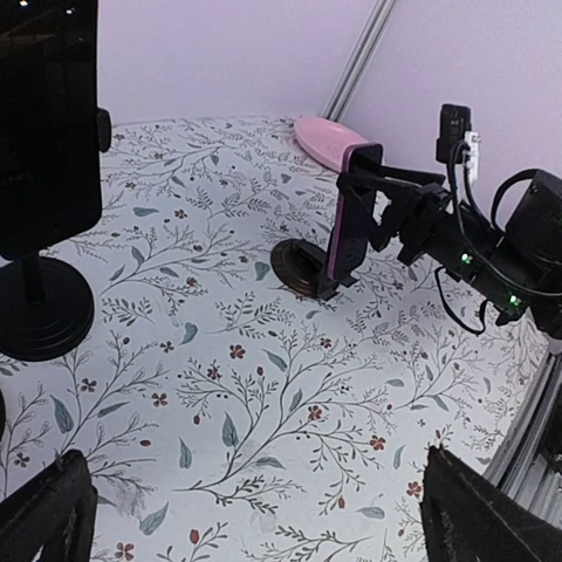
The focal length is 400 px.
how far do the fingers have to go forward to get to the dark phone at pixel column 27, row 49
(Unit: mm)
112mm
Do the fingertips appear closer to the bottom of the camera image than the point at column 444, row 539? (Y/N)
N
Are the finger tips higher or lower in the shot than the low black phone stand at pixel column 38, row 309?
lower
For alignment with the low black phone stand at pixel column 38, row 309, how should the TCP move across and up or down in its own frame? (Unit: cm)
19.5cm left, then 7.7cm down
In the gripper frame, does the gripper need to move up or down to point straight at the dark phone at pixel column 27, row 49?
up
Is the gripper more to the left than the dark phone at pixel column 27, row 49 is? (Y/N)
N
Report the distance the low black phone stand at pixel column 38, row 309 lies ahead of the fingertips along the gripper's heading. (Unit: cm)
21.2cm
